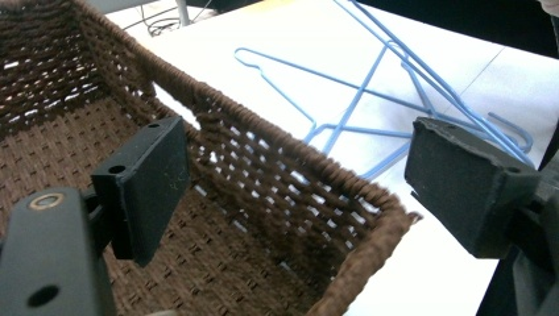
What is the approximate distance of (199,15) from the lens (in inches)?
80.49

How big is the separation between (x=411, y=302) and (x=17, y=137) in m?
0.407

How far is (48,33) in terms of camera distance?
0.297 m

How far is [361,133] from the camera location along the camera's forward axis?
32.9cm

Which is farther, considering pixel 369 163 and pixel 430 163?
pixel 369 163

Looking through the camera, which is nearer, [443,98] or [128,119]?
[128,119]

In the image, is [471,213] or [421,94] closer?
[471,213]

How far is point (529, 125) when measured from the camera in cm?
34.7

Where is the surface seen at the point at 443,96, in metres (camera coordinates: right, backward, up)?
(0.222, -0.384, 0.083)

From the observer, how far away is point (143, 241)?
0.244ft

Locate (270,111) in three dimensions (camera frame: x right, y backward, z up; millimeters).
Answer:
(-11, -352, 58)

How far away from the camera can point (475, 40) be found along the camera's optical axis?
1.655 ft

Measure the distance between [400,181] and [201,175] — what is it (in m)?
0.192

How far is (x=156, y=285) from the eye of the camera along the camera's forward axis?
0.204m

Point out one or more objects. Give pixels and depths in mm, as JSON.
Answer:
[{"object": "basket", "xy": [277, 173], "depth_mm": 168}]

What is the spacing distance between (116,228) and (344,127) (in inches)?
11.44

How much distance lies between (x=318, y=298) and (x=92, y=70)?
1.179 ft

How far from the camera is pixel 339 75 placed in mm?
415
